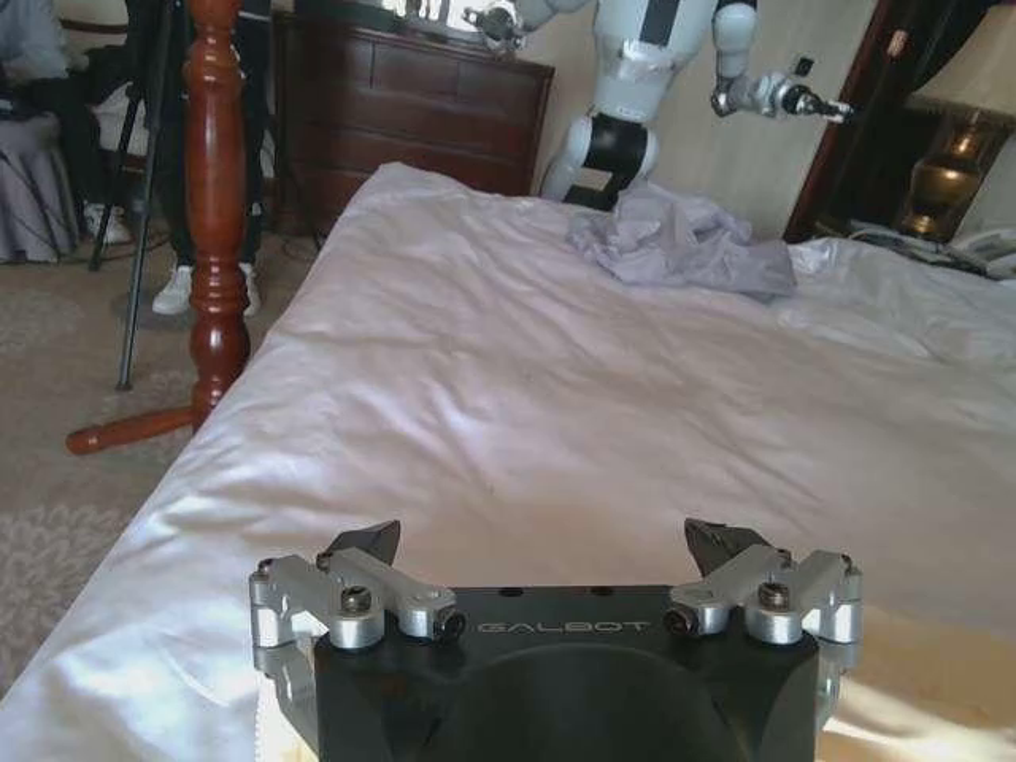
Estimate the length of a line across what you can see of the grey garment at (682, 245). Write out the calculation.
Actual size ≈ 43.4 cm
Opposite edges: (575, 217), (792, 274)
Apparent size = √((792 − 575)² + (274 − 217)²) = 224 px
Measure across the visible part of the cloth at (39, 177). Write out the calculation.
Actual size ≈ 47.1 cm
Opposite edges: (39, 116), (39, 261)
Apparent size = 261 − 116 = 145 px
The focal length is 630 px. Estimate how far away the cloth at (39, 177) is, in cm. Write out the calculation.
Distance from the camera = focal length × actual size / apparent size = 630 × 47.1 / 145 = 204.6 cm
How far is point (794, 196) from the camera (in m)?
3.51
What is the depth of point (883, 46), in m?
3.06
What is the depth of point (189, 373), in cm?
170.0
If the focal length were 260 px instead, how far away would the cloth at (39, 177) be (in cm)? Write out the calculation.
Distance from the camera = focal length × actual size / apparent size = 260 × 47.1 / 145 = 84.5 cm
